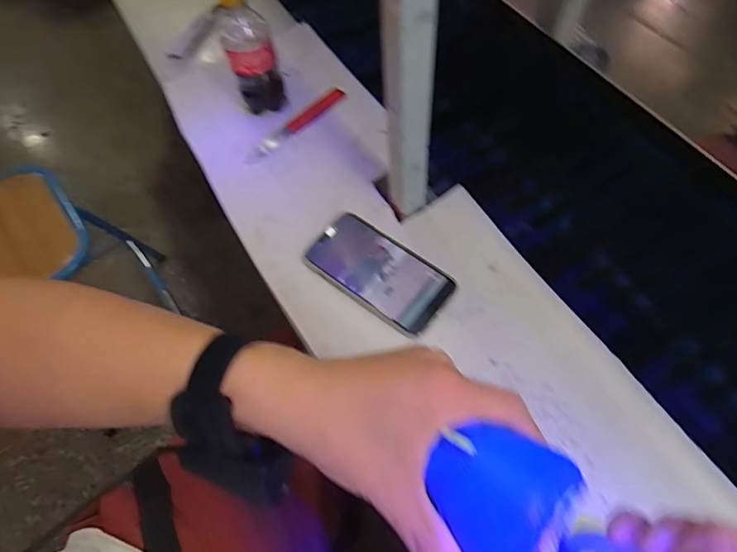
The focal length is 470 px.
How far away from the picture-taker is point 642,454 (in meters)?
0.401

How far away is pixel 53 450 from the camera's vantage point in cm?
114.4

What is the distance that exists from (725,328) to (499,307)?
0.928ft

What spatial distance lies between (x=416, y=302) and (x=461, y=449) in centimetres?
26.0

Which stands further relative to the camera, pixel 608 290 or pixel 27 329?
pixel 608 290

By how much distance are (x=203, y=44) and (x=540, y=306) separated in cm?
63.0

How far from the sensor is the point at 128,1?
3.462 feet

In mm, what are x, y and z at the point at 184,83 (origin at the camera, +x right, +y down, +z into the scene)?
(-269, -283, 695)

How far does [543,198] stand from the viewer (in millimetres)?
635

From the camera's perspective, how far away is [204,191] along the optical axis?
1470 millimetres

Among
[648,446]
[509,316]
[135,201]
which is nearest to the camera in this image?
[648,446]

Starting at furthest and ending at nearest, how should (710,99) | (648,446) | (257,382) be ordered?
(710,99)
(648,446)
(257,382)

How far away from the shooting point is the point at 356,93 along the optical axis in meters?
0.633

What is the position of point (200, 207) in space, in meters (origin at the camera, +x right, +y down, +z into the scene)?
(-0.524, -0.216, 1.483)

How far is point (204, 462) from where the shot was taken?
0.961ft

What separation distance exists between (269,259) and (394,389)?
0.325 metres

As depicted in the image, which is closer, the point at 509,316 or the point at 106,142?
the point at 509,316

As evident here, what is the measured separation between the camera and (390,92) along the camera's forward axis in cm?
40.7

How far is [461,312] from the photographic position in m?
0.482

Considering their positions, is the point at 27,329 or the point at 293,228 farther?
the point at 293,228

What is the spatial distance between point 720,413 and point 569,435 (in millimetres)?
206

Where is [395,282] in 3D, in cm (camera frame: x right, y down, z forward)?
(3.0, 0.7, 49.6)

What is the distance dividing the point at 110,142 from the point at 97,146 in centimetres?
4.5
